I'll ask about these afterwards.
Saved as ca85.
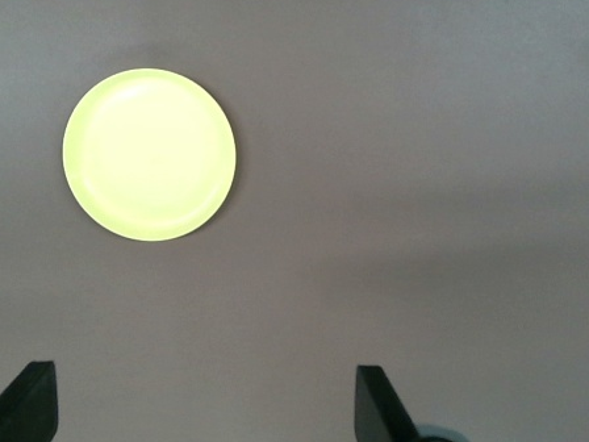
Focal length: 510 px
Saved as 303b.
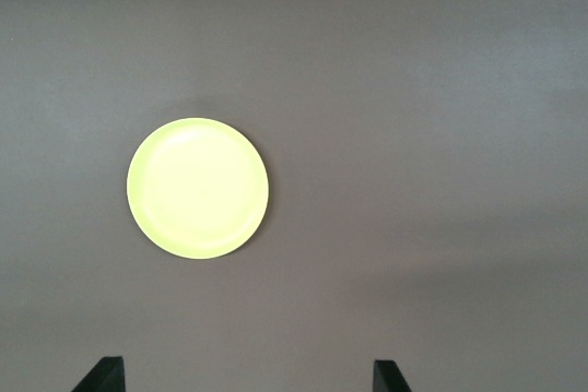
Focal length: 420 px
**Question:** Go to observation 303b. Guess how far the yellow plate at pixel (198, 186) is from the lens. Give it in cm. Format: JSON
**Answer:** {"estimate_cm": 56.5}

